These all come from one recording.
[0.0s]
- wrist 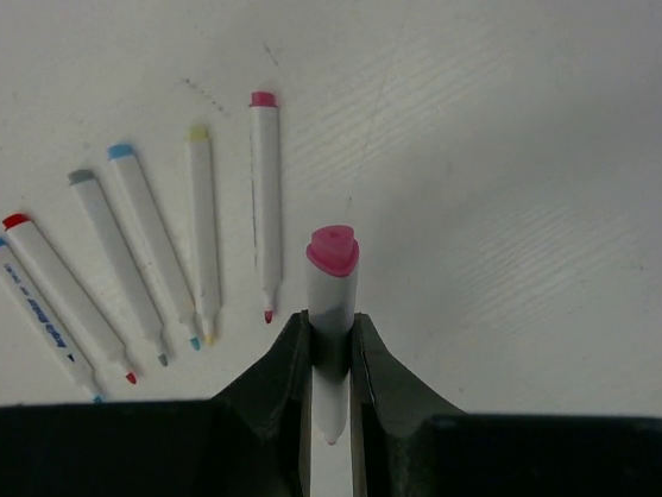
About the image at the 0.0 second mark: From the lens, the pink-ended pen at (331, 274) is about 11.6cm away.
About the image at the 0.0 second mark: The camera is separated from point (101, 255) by 25.4cm.
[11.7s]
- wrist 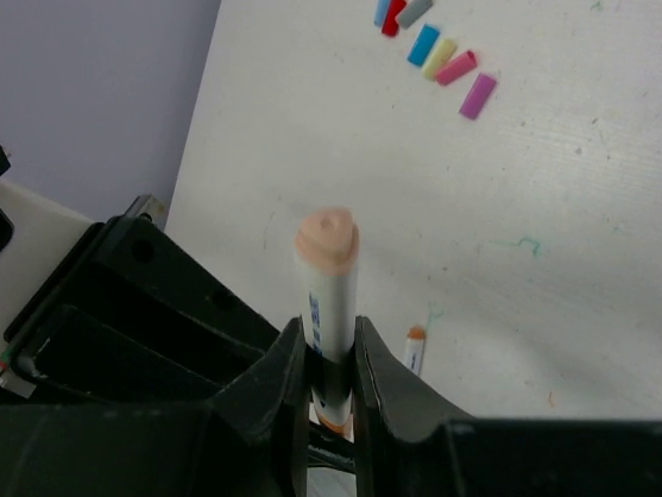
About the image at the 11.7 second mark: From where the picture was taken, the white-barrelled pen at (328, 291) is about 9.5cm away.
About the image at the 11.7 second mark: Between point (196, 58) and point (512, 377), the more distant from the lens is point (196, 58).
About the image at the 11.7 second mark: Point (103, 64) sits 62.4cm from the camera.
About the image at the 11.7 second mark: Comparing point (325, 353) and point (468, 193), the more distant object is point (468, 193).
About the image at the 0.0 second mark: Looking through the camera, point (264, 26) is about 21.6cm away.
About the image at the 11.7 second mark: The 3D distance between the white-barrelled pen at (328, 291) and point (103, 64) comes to 66.2cm.
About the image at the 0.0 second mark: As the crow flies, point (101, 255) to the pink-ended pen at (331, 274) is 18.6cm.
